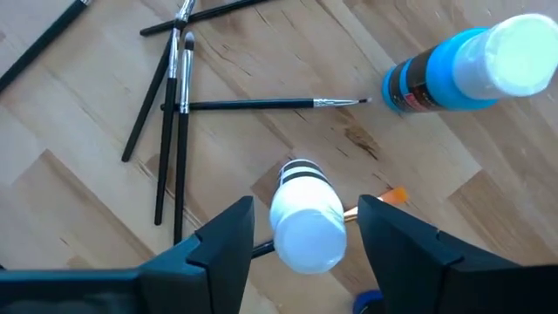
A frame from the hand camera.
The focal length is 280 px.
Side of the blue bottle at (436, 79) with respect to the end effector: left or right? Right.
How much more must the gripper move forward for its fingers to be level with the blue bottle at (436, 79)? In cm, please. About 3.4 cm.
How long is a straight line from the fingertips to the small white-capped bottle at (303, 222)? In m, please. About 0.009 m.
